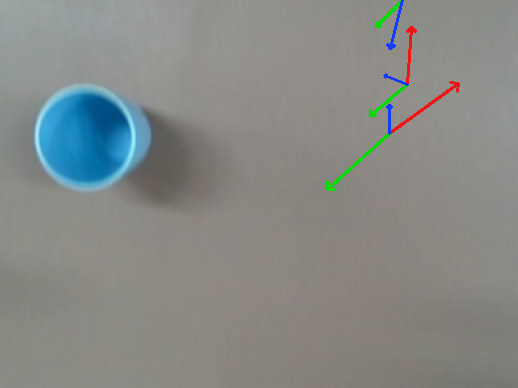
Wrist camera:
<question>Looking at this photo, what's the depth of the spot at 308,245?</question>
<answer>58.0cm</answer>
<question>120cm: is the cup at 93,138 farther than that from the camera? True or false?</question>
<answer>False</answer>
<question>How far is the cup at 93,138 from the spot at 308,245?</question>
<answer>22.3cm</answer>
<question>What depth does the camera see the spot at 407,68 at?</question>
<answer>55.3cm</answer>
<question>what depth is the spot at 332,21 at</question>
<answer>55.2cm</answer>
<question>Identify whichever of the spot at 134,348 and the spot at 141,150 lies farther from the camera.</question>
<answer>The spot at 134,348</answer>
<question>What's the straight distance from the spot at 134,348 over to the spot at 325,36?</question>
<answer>35.0cm</answer>
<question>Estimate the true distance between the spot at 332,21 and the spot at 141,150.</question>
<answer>20.6cm</answer>
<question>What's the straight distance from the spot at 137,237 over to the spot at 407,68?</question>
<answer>29.6cm</answer>
